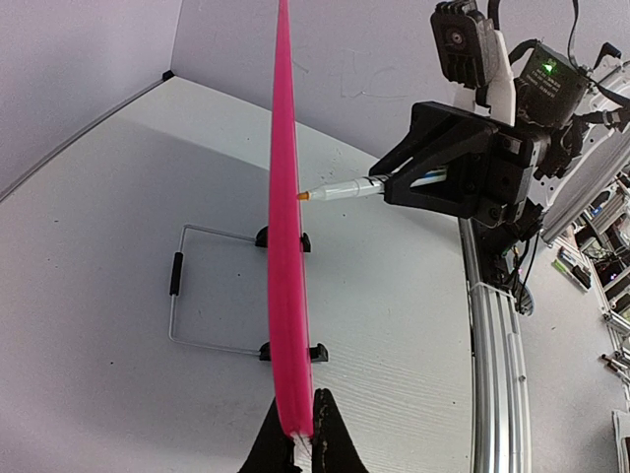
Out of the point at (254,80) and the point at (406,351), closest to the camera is the point at (406,351).
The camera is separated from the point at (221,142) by 56.6 centimeters.
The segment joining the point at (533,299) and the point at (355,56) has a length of 61.0 centimeters.
